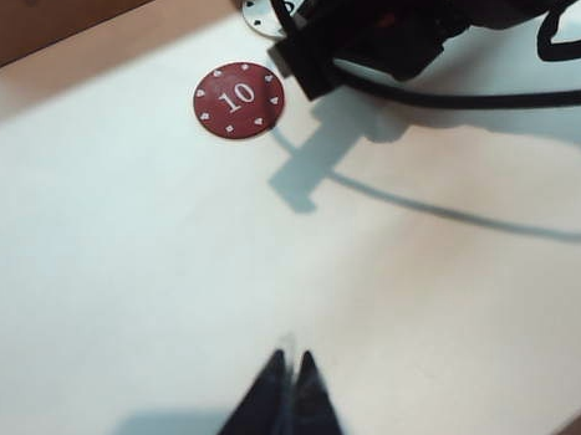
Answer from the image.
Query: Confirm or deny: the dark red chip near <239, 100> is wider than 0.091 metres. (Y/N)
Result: N.
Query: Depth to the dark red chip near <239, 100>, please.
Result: About 9.6 inches.
